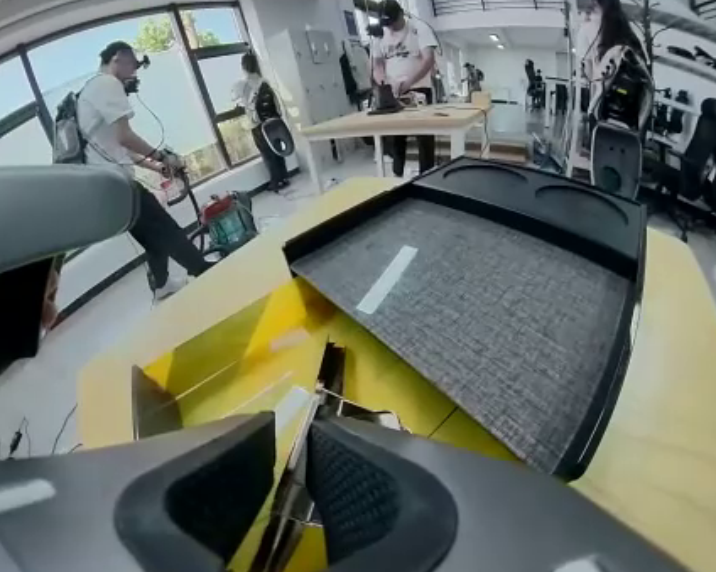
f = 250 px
Input: checking depth order, the point at (92, 257) or the point at (249, 140) nearer the camera?
Output: the point at (92, 257)
Input: need distance the point at (103, 264) to the point at (162, 64)
Report lengths in feet.
Output: approx. 19.9 ft
Input: Has the point at (232, 184) got more than 10 ft of space between it and the camera? (Y/N)
Output: Y
Input: From the camera's point of view, is the point at (129, 280) or the point at (409, 98) farther away?
Output: the point at (129, 280)
Input: What's the range from the camera to the point at (103, 264) in feet?
Output: approx. 14.8 ft
